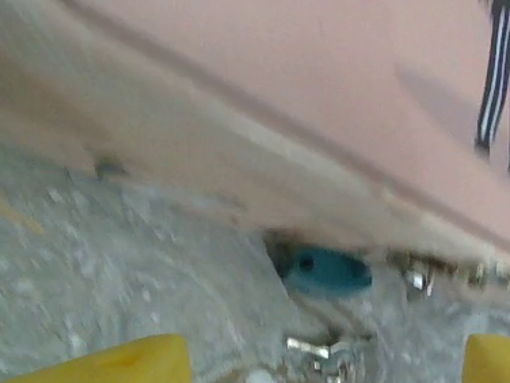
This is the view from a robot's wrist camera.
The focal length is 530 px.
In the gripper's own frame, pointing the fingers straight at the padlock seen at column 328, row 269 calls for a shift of 0.1cm to the right and 3.3cm down.
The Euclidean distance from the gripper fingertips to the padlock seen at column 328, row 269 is 7.9cm.
